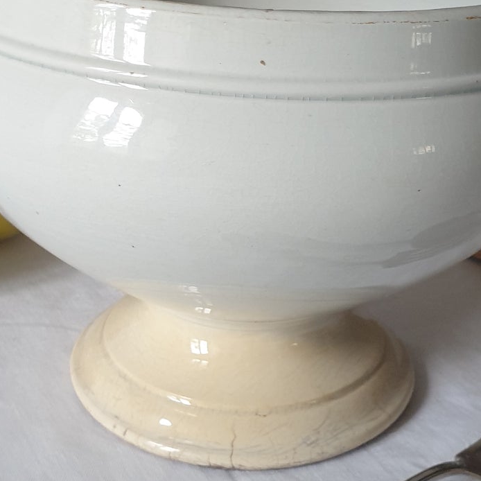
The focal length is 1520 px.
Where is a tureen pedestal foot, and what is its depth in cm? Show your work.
Position in the image: (239, 385)
Edge pixels: (74, 375), (410, 394)
Size in the image = √((410 - 74)² + (394 - 375)²) = 337 px
Real size ≈ 12.5 cm
Depth = focal length × real size / size in the image = 1520 × 12.5 / 337 = 56.4 cm
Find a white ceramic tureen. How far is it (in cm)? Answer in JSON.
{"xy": [248, 145], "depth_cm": 46.1}
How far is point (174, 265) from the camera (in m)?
0.492
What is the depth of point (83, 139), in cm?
47.3
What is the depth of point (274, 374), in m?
0.563
